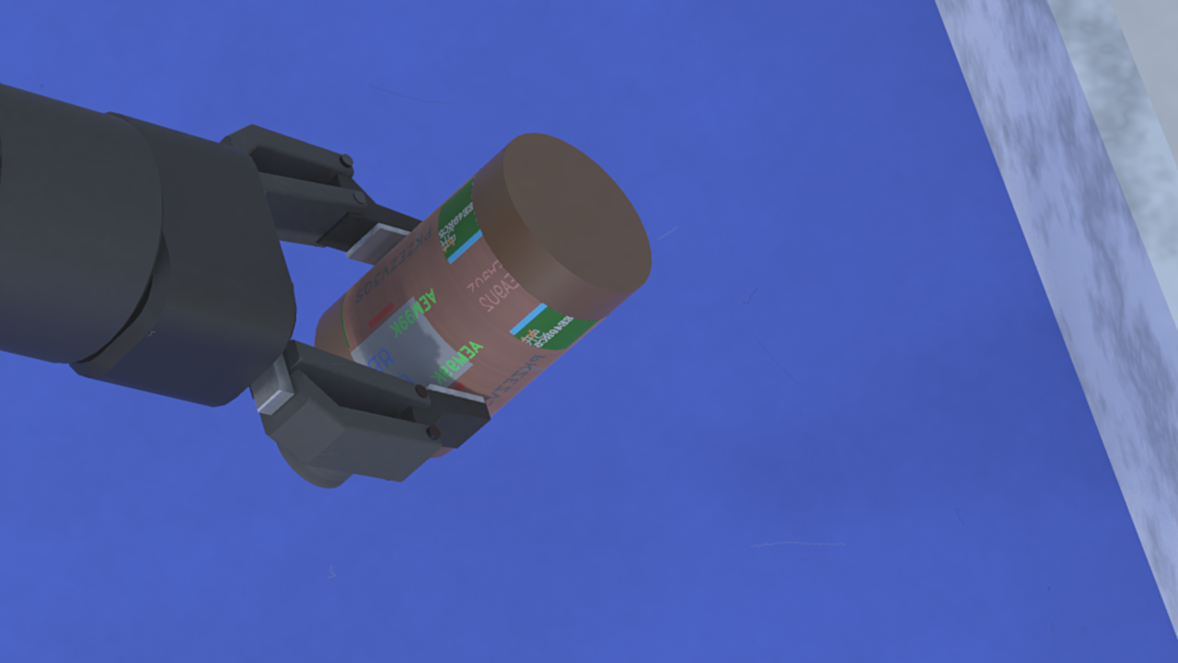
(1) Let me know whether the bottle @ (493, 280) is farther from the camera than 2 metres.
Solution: No.
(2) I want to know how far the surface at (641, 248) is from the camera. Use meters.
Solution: ~1.23 metres.
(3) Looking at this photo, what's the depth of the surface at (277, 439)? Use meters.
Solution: ~1.17 metres.
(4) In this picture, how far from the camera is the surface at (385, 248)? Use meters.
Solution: ~1.25 metres.
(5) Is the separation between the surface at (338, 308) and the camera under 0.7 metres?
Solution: No.
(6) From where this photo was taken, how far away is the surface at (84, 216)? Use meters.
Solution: ~1.11 metres.
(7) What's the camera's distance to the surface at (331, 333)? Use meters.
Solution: ~1.24 metres.
